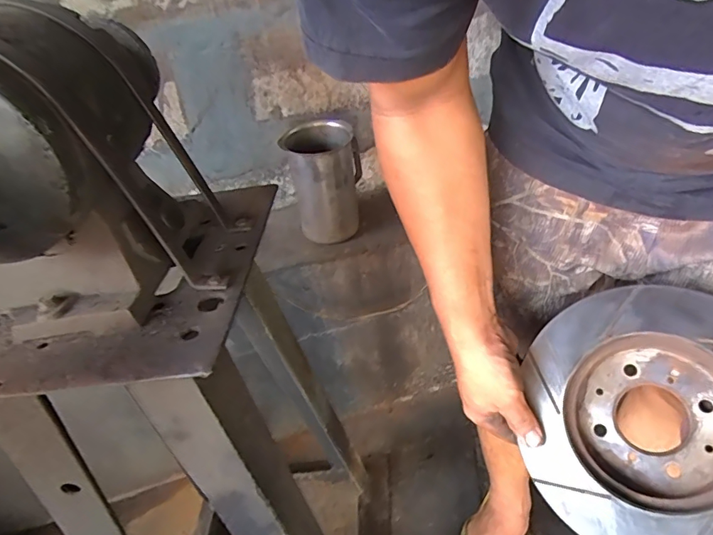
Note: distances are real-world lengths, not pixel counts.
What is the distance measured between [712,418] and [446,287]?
0.286 meters

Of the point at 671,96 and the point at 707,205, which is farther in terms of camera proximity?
the point at 707,205

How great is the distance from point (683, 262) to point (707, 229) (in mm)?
39

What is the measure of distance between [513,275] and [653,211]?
164mm

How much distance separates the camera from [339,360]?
3.445 ft

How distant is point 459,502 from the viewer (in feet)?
3.170

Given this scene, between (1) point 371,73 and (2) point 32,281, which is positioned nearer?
(1) point 371,73

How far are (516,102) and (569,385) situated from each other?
296 millimetres

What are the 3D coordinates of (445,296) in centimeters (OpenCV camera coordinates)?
(8.8, 2.9, 44.3)

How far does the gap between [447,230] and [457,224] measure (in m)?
0.011

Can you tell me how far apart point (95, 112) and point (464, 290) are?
34.5cm

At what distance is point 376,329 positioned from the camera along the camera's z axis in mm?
1016

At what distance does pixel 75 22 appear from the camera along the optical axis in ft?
1.265

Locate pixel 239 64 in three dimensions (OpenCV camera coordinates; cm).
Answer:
(-20.5, -35.9, 83.0)

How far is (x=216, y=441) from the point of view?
455 mm

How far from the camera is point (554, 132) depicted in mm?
444

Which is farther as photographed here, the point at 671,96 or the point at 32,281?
the point at 32,281

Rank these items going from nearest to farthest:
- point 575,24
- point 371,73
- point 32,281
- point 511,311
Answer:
point 575,24, point 371,73, point 32,281, point 511,311

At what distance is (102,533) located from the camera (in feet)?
1.828

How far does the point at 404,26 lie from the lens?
0.960 ft

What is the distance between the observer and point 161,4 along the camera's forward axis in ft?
2.451

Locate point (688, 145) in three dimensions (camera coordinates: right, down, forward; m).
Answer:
(0.213, -0.078, 0.281)

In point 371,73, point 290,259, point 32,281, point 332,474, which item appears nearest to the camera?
point 371,73
